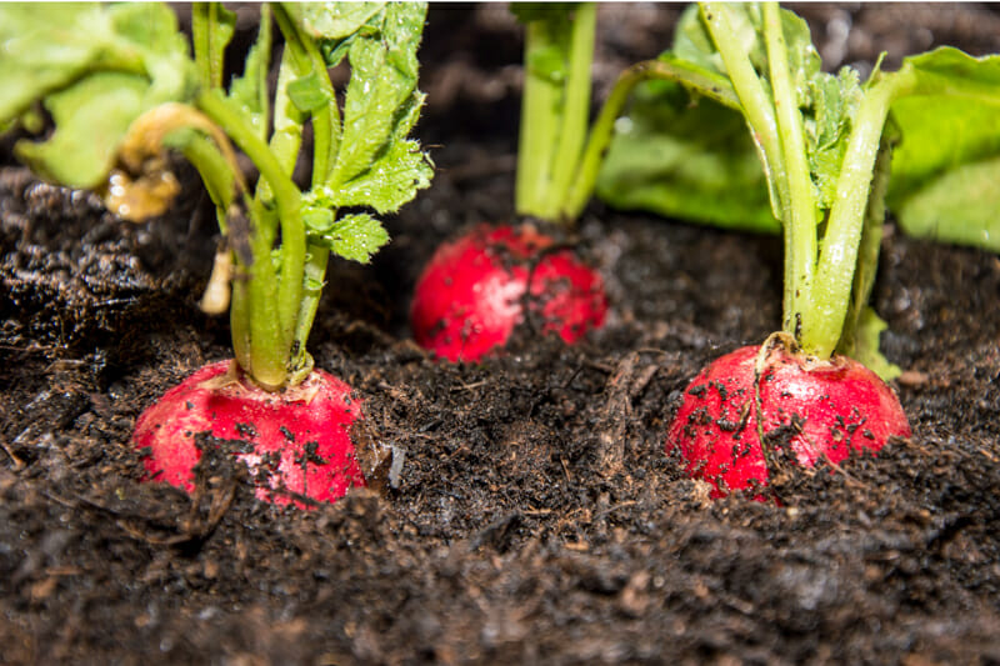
If you stretched a string from the radish at (780, 415) straight to the green stem at (263, 268), how long would it be?
A: 0.03 metres
B: 0.01 metres
C: 0.07 metres
D: 0.02 metres
Answer:
C
Longest visible extent of the radish at (780, 415)?
A: 0.06 metres
B: 0.03 metres
C: 0.12 metres
D: 0.01 metres
Answer:
B
Find the distance between the green stem at (263, 268) and the camera.
A: 0.06 metres
B: 0.03 metres
C: 0.14 metres
Answer:
C
